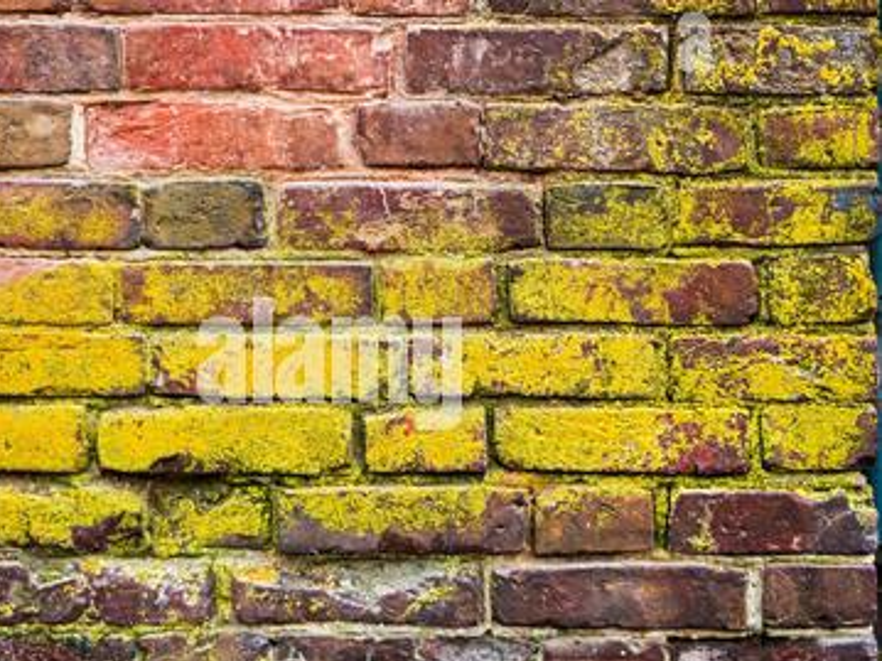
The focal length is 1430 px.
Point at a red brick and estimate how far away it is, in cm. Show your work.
Position in the image: (254, 57)
Opposite edges: (126, 57), (386, 60)
Size in the image = √((386 − 126)² + (60 − 57)²) = 260 px
True size ≈ 21.4 cm
Depth = focal length × true size ÷ size in the image = 1430 × 21.4 ÷ 260 = 117.7 cm
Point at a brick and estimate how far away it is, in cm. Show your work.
Position in the image: (536, 60)
Opposite edges: (406, 60), (667, 60)
Size in the image = 667 − 406 = 261 px
True size ≈ 21.5 cm
Depth = focal length × true size ÷ size in the image = 1430 × 21.5 ÷ 261 = 117.8 cm
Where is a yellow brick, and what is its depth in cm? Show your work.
Position in the image: (227, 441)
Opposite edges: (99, 441), (350, 438)
Size in the image = √((350 − 99)² + (441 − 438)²) = 251 px
True size ≈ 20.9 cm
Depth = focal length × true size ÷ size in the image = 1430 × 20.9 ÷ 251 = 119.1 cm
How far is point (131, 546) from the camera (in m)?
1.21
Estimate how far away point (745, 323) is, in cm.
118.8
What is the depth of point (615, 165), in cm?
118.5
